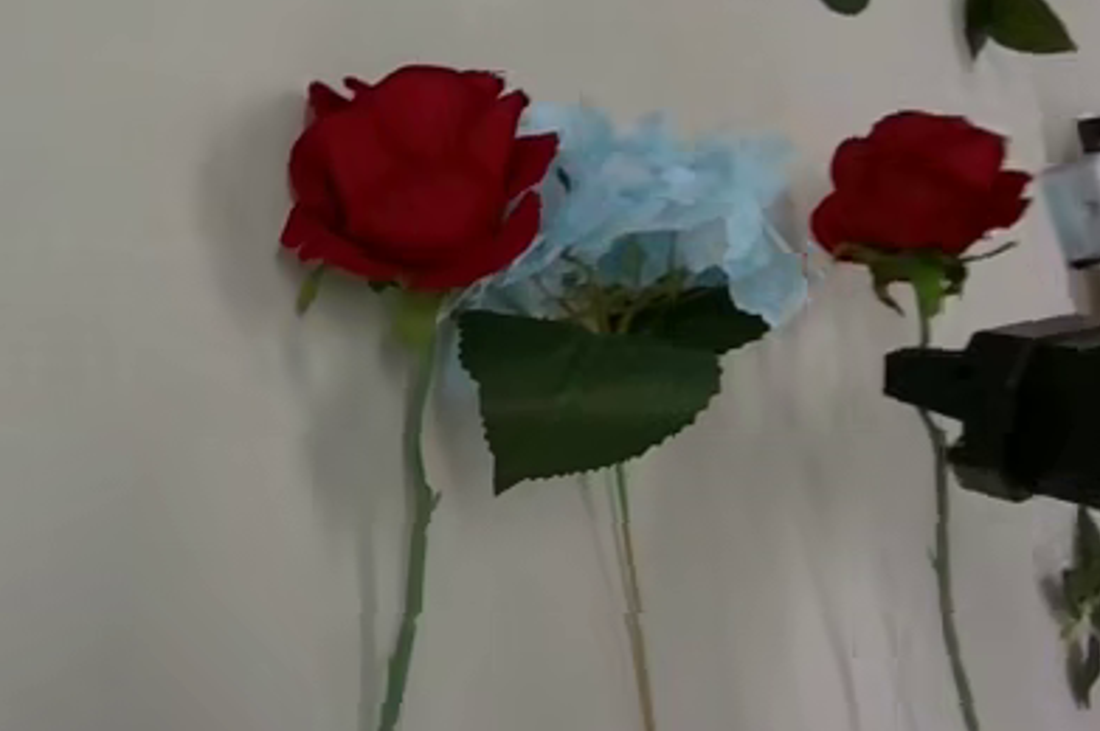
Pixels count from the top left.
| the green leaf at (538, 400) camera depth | 34.7 cm. |
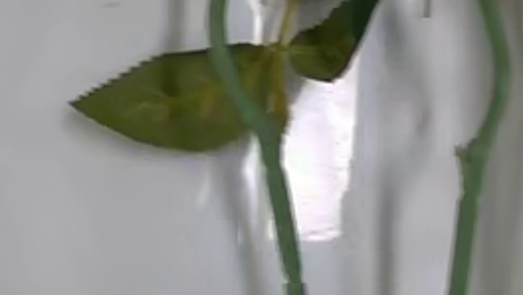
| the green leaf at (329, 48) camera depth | 21.1 cm. |
